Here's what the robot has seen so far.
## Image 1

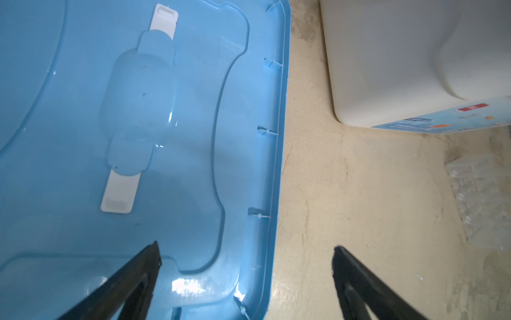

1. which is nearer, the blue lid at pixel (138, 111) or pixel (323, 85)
The blue lid at pixel (138, 111) is closer.
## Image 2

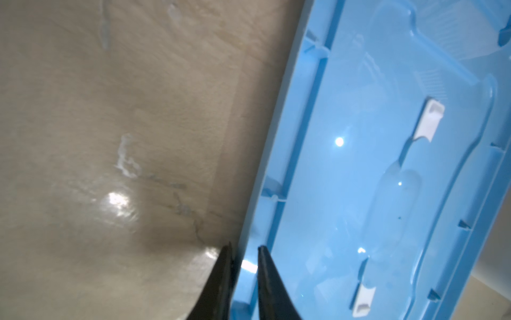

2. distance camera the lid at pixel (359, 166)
Somewhere near 0.109 meters.
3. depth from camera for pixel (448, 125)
0.124 meters, roughly.
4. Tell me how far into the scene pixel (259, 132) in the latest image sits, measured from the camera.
I'd say 0.094 meters.
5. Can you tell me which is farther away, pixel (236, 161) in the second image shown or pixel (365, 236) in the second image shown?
Pixel (365, 236) in the second image shown is deeper.
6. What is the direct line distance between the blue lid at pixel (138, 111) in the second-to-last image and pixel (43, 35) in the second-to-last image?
roughly 0.075 meters
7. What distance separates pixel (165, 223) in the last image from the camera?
About 0.088 meters.
